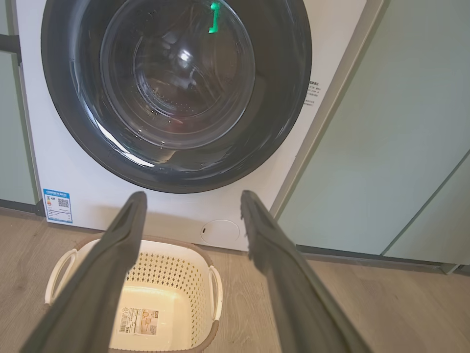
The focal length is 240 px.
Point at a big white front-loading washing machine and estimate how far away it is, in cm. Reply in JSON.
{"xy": [170, 82], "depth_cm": 50.1}
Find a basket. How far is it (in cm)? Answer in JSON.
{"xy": [168, 314], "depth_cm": 55.9}
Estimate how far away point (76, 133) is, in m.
0.508
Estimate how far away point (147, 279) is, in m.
0.604
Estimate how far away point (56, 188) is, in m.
0.619
